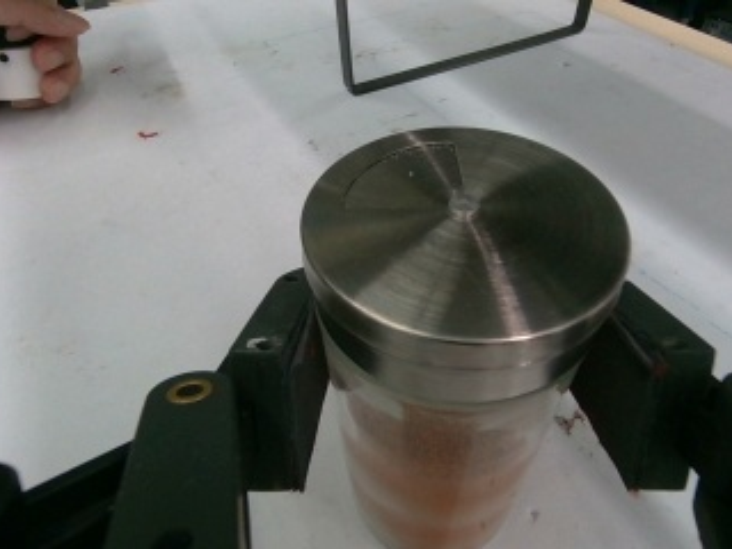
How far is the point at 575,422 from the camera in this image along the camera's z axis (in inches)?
6.10

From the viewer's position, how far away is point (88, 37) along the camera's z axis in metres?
0.39

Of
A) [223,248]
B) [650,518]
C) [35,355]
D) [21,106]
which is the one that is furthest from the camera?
[21,106]

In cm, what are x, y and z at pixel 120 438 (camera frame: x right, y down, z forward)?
(-7.7, 5.2, 16.2)

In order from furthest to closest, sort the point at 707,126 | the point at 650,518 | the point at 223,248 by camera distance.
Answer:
the point at 707,126, the point at 223,248, the point at 650,518

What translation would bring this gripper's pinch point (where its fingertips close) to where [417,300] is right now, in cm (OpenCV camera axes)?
(-1.1, -0.4, -5.7)

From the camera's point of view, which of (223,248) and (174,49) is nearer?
(223,248)

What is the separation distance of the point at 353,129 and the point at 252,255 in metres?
0.11

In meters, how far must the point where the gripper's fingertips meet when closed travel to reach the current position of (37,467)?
0.13

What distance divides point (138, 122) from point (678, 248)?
29.4cm

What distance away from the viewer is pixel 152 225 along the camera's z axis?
0.765 feet

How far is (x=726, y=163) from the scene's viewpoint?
0.24m

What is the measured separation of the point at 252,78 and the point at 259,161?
0.323 ft

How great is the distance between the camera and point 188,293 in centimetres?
20.3

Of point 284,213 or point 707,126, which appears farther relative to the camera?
point 707,126

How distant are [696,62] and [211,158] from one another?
325mm

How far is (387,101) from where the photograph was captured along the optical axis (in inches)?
11.89

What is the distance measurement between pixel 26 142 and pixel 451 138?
0.30 meters

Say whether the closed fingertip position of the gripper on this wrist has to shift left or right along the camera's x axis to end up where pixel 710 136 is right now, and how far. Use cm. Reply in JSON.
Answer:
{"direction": "right", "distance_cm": 17.5}

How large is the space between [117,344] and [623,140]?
26.3 centimetres

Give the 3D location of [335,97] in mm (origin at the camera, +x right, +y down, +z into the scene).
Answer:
(-19, -110, 309)

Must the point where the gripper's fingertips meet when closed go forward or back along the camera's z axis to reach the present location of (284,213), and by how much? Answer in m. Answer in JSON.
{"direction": "forward", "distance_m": 0.123}

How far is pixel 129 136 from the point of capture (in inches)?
11.36

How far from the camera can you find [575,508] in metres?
0.14

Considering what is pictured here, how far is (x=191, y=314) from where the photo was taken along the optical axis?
196 millimetres

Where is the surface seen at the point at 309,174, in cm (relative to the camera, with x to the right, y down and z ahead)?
(-2.8, -5.0, 25.4)

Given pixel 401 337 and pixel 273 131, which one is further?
pixel 273 131
